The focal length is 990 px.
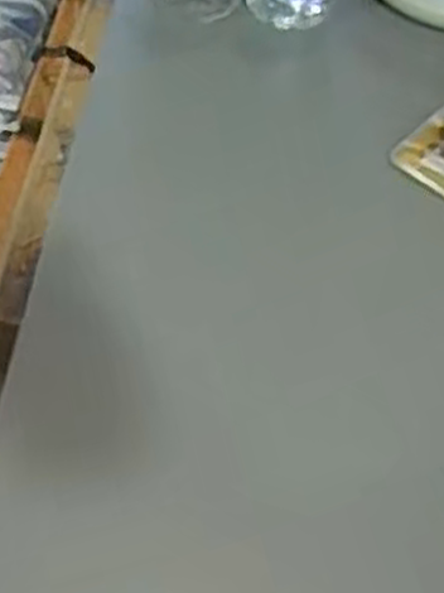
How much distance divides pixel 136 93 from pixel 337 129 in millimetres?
120

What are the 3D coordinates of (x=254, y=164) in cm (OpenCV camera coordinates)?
(1.8, -7.4, 55.5)

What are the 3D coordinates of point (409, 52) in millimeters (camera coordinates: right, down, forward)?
(119, -155, 628)

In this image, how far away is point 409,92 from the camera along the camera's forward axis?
59.5 cm

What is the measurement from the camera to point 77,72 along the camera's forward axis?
0.591 meters

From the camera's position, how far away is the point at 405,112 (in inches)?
23.04

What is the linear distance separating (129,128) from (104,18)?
117 millimetres

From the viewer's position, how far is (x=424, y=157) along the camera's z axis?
56.2 centimetres

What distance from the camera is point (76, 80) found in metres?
0.587

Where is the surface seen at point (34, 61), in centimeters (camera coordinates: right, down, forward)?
(-10.7, -13.4, 55.1)

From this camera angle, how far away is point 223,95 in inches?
22.92

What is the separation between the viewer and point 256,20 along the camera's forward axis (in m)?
0.626

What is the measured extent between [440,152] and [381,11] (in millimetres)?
144

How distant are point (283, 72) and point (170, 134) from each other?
0.089m

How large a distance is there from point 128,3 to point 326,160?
0.185m

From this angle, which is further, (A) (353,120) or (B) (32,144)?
(A) (353,120)

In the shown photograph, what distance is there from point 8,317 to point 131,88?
190mm

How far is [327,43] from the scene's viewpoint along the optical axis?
2.064 feet

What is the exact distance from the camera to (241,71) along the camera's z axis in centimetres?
59.7
